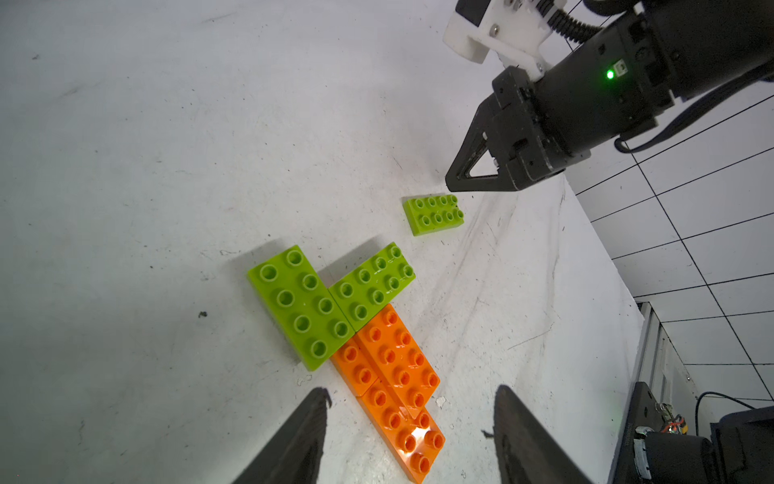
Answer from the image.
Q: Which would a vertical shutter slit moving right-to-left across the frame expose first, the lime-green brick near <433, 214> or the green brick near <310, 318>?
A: the lime-green brick
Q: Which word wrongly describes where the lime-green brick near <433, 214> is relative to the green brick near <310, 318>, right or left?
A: left
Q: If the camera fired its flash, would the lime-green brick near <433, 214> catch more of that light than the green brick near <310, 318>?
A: no
